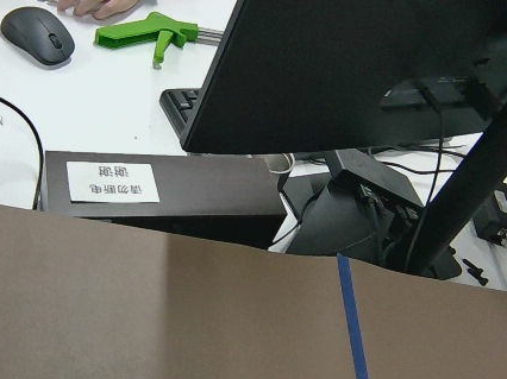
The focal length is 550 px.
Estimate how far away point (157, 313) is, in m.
0.381
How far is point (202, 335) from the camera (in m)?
0.379
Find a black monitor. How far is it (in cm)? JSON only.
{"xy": [400, 11], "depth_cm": 41.1}
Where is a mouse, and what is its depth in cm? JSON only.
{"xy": [32, 29], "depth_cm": 70.0}
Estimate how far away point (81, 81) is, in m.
0.701
